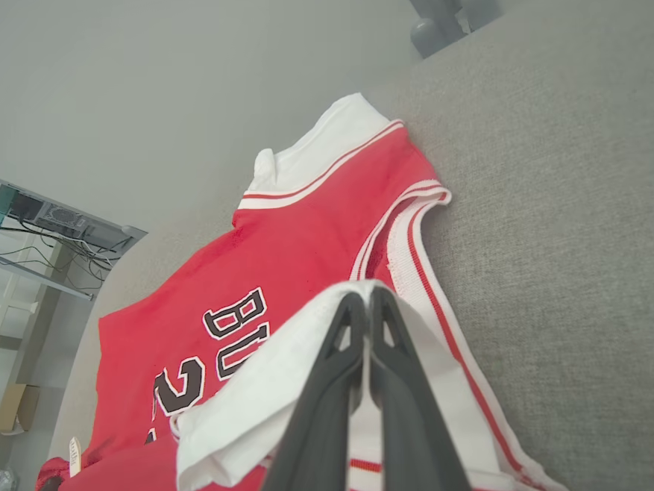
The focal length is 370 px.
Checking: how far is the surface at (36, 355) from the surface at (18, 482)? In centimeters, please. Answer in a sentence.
The Euclidean distance from the surface at (36, 355) to the surface at (18, 482) measures 54.7 centimetres.
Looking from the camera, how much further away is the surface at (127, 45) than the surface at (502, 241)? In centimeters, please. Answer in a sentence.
How much farther the surface at (127, 45) is than the surface at (502, 241) from the camera: 41.5 centimetres.
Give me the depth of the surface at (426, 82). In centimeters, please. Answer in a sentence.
In this image, the depth of the surface at (426, 82) is roughly 25.1 centimetres.
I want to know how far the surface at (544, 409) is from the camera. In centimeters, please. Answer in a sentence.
In camera coordinates, the surface at (544, 409) has a depth of 12.0 centimetres.
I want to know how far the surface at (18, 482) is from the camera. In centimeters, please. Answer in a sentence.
The distance from the camera to the surface at (18, 482) comes out to 143.9 centimetres.
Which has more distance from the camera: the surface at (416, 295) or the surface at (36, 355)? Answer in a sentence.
For the surface at (36, 355) versus the surface at (416, 295), the deeper object is the surface at (36, 355).
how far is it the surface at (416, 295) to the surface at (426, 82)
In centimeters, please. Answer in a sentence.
The straight-line distance between the surface at (416, 295) and the surface at (426, 82) is 16.6 centimetres.
